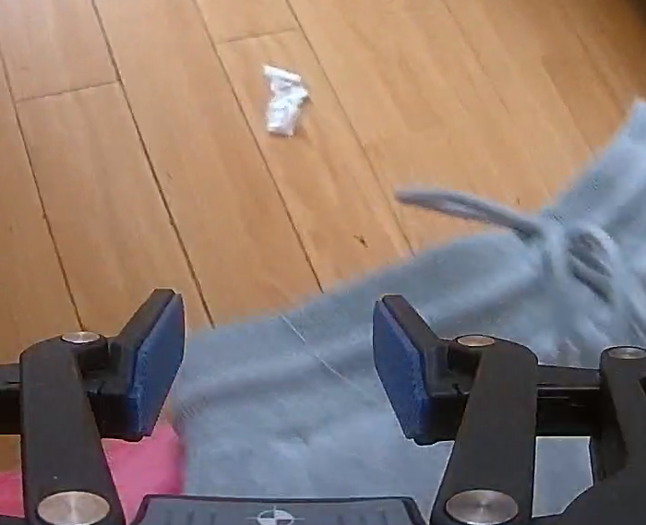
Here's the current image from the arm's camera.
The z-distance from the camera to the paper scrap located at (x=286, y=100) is 77cm.
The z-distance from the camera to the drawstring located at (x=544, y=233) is 24cm.
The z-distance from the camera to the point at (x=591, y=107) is 96cm.
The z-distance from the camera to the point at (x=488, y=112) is 88cm.
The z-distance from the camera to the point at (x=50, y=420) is 8cm.
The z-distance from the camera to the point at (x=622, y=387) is 9cm.
